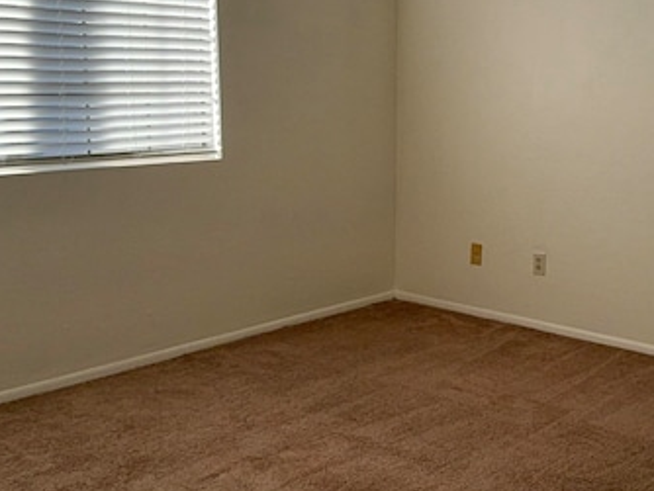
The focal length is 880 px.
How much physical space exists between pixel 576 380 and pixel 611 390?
6.3 inches

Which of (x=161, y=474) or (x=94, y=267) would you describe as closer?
(x=161, y=474)

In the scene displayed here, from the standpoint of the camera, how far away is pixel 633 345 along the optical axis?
376 cm

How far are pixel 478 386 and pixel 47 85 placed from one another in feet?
6.49

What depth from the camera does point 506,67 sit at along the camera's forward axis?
13.3 feet

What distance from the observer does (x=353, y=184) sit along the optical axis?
14.7ft

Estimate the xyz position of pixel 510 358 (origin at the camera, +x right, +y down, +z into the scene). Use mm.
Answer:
(783, 485, 3702)

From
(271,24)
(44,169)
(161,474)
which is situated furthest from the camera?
(271,24)

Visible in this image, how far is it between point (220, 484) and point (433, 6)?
8.82ft

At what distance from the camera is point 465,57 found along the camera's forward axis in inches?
167

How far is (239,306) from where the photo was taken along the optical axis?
4.06 m

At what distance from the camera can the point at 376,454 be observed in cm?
280

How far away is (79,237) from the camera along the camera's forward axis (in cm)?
347

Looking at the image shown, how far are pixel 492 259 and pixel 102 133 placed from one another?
6.28ft

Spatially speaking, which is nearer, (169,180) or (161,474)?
(161,474)

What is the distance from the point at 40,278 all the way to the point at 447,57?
218 cm

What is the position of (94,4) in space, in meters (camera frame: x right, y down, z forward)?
(-0.88, -0.92, 3.43)

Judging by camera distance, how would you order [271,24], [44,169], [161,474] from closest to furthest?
1. [161,474]
2. [44,169]
3. [271,24]

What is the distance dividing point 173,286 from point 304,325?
0.75m

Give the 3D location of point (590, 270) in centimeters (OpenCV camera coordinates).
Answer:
(119, 12, 388)

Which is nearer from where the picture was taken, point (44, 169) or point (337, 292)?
point (44, 169)

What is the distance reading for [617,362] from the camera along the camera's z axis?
361 cm

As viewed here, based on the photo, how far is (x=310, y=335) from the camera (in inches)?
161
